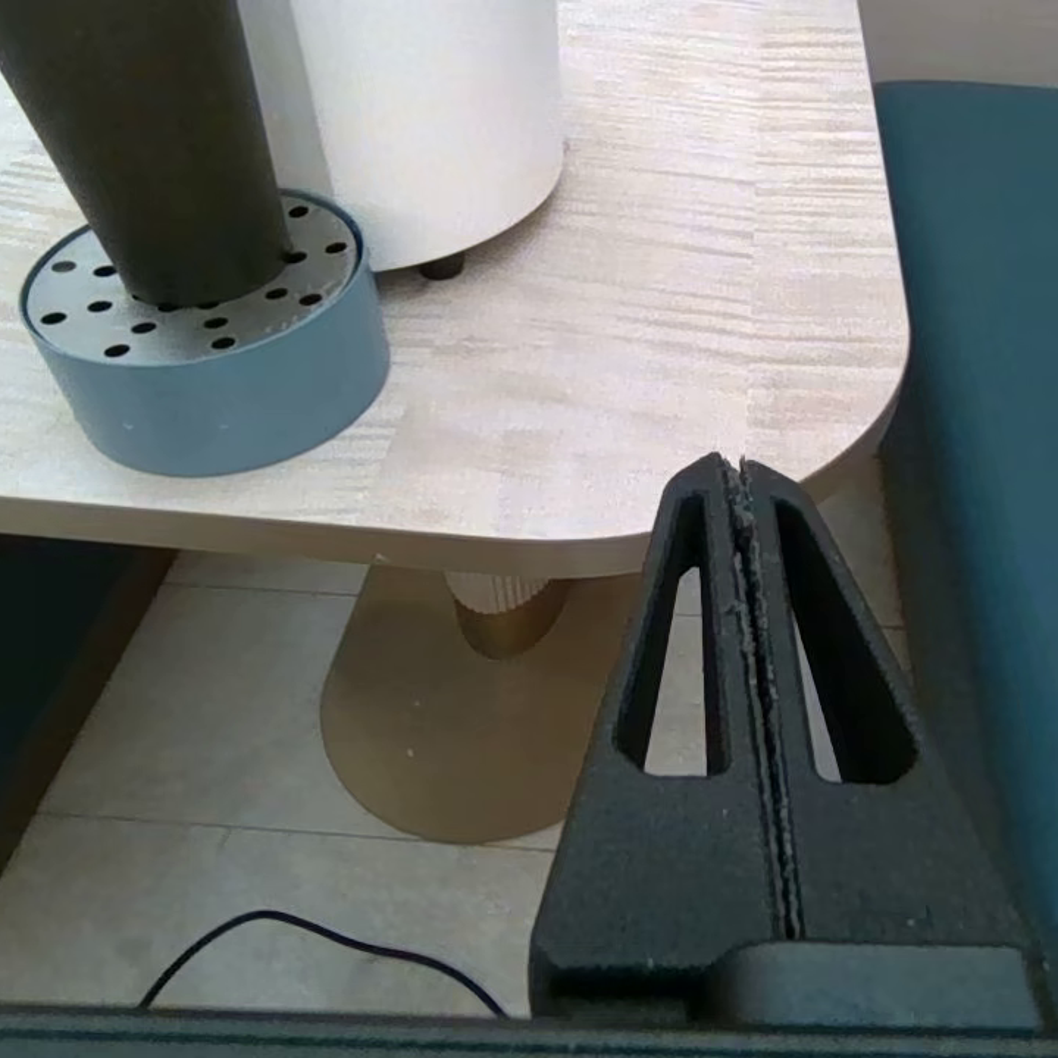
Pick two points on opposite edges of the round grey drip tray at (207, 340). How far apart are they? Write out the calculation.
Actual size ≈ 11.2 cm
Edge pixels: (51, 369), (378, 310)
Apparent size = sqrt((378 - 51)^2 + (369 - 310)^2) = 332 px
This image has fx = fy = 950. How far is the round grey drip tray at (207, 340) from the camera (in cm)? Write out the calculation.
Depth = focal length * actual size / apparent size = 950 * 11.2 / 332 = 32.0 cm
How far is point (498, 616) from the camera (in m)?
1.10
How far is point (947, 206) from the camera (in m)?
1.08
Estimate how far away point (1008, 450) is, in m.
0.80
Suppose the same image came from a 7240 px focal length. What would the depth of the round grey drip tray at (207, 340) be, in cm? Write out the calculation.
Depth = focal length * actual size / apparent size = 7240 * 11.2 / 332 = 244.2 cm
